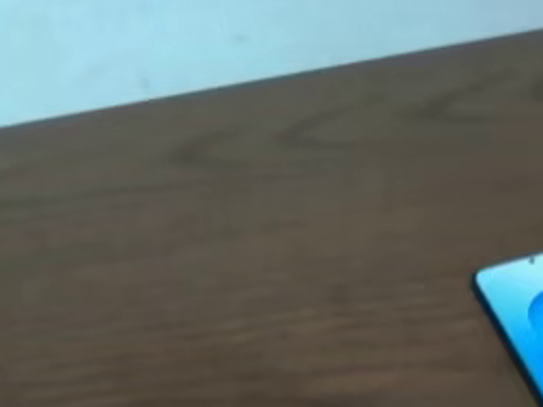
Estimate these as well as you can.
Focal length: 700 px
the surface at (255,367) camera range (centimetres) ... 39
closest between the surface at (304,130) and the surface at (505,373) ... surface at (505,373)
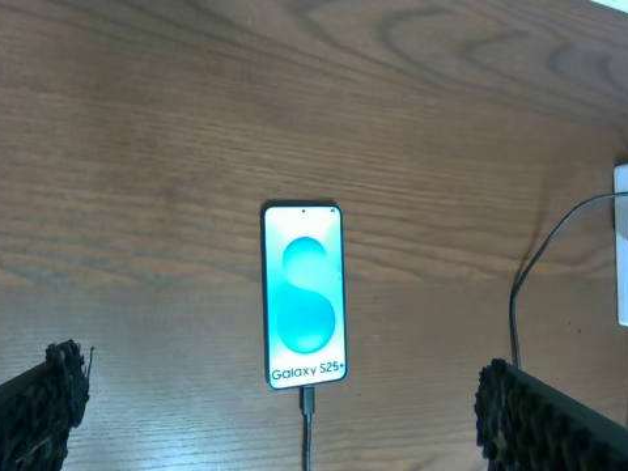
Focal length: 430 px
the surface at (96,229) camera range (centimetres) ... 31
closest between the surface at (308,346) and the surface at (538,363) ... surface at (308,346)
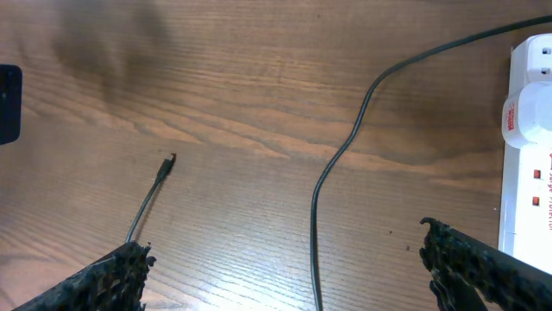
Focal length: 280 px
the surface at (455,118) camera range (centimetres) ... 27
closest between the surface at (511,171) and the surface at (355,47) ... surface at (511,171)
